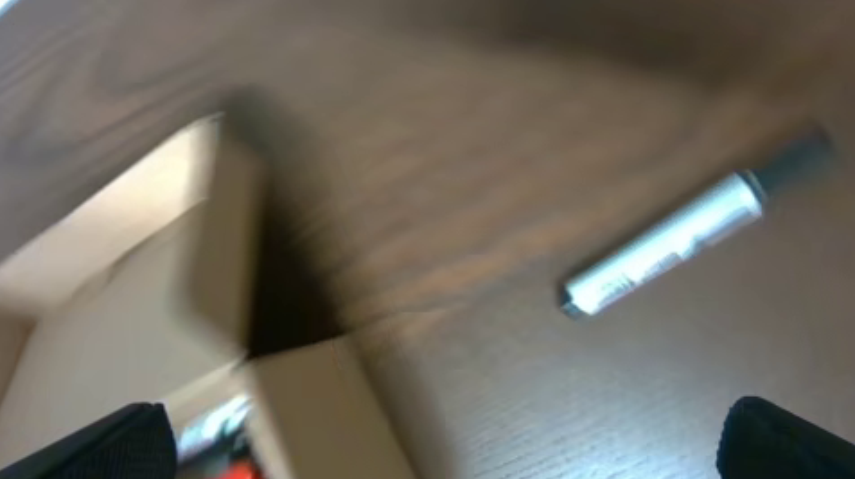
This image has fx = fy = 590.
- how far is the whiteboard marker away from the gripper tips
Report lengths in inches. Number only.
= 9.1
